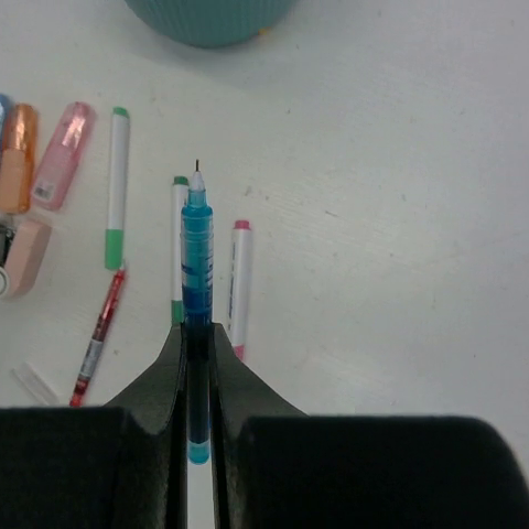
Q1. Scanning the photo from the right edge inward, does the thin blue pen seen at (197, 214) show up earlier than the pink-capped pen seen at (53, 176)?
A1. Yes.

Q2. If the gripper traveled in a straight line from the camera to each object, which trip would be shorter, the pink-capped pen seen at (53, 176) or the thin blue pen seen at (197, 214)?
A2. The thin blue pen.

Q3. Wiping the photo from its left edge toward its right edge, which gets reached sooner, the pink-capped pen seen at (53, 176) or the thin blue pen seen at (197, 214)?
A3. The pink-capped pen.

Q4. Would the white pen seen at (121, 120) have a bigger row number than the thin blue pen seen at (197, 214) in an image array where row 0 is the top?
A4. No.

Q5. For an observer way out past the thin blue pen seen at (197, 214) and the white pen seen at (121, 120), facing the camera, which would be the background object, the thin blue pen seen at (197, 214) or the white pen seen at (121, 120)?
A5. The thin blue pen.

